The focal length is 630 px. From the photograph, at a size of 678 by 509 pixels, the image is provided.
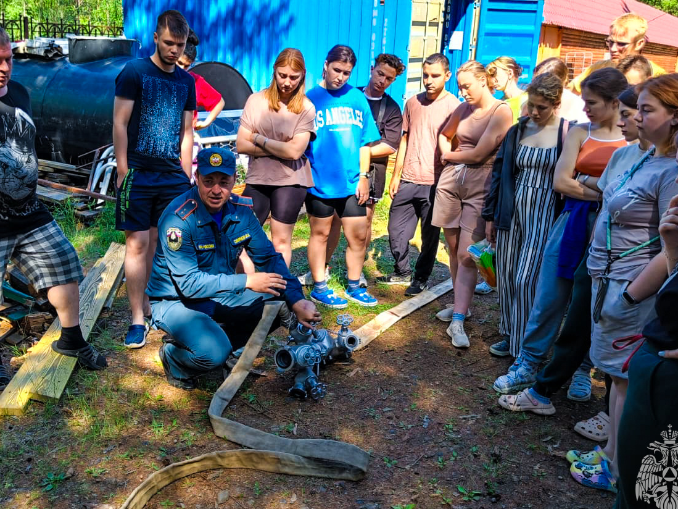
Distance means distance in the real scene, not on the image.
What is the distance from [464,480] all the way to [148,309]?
252cm

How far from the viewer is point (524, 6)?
11087mm

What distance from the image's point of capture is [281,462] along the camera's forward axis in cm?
317

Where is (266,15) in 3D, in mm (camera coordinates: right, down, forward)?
(-1256, -4109, 10624)

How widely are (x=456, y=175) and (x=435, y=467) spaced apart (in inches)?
88.7

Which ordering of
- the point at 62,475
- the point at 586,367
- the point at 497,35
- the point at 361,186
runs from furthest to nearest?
the point at 497,35 > the point at 361,186 > the point at 586,367 > the point at 62,475

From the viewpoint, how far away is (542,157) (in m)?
3.97

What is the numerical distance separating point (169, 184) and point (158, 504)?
204 cm

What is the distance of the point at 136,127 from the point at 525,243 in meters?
2.63

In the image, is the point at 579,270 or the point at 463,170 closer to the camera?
the point at 579,270

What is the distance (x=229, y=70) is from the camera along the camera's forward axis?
883cm

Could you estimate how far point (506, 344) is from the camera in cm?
466

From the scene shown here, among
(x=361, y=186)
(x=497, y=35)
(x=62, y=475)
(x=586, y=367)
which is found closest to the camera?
(x=62, y=475)

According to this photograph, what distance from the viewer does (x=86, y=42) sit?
818cm

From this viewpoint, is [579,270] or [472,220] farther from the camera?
[472,220]

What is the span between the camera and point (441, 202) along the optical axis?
192 inches

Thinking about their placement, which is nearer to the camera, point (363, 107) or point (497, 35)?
point (363, 107)

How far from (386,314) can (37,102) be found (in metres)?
5.44

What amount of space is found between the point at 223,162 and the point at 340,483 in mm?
1786

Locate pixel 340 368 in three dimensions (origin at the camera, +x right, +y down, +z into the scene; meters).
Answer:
(0.00, 0.77, 4.35)

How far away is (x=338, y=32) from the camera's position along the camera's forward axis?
9995mm

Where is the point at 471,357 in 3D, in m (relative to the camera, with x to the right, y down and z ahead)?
(0.94, 0.73, 4.63)

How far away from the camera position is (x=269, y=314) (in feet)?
14.2
